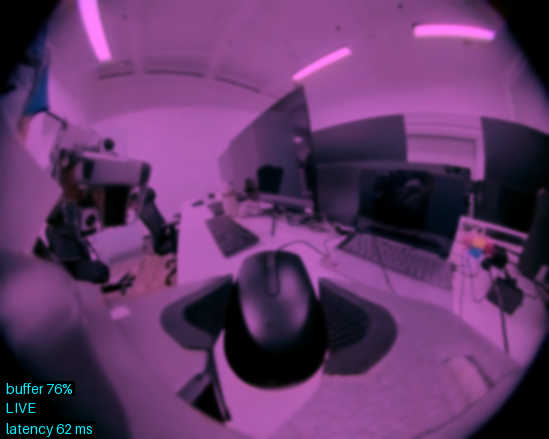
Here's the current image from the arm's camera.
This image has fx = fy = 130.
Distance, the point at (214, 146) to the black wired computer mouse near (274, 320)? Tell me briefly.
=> Approximately 282.7cm.
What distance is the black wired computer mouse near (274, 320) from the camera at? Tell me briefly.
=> Maybe 6.2cm.
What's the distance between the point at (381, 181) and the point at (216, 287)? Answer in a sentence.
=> My estimate is 46.4cm.
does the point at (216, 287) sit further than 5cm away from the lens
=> Yes.
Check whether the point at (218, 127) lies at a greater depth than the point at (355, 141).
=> Yes.
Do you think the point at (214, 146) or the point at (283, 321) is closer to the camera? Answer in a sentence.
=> The point at (283, 321) sits closer.
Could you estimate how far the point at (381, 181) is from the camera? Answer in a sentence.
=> It's roughly 32.1cm from the lens.
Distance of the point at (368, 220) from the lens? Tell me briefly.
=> Maybe 37.7cm.
